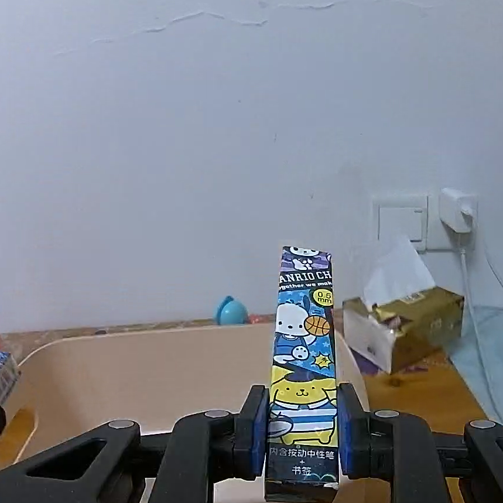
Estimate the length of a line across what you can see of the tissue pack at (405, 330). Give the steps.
Real size ≈ 8.1 cm
Endpoints: (401, 298), (410, 364)
Size in the image = √((410 − 401)² + (364 − 298)²) = 67 px
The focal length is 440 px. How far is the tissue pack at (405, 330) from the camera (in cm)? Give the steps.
Depth = focal length × real size ÷ size in the image = 440 × 8.1 ÷ 67 = 53.2 cm
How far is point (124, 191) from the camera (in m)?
0.59
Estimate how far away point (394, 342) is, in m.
0.49
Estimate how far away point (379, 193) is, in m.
0.62
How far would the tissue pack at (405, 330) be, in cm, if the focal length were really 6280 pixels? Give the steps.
Depth = focal length × real size ÷ size in the image = 6280 × 8.1 ÷ 67 = 759.2 cm
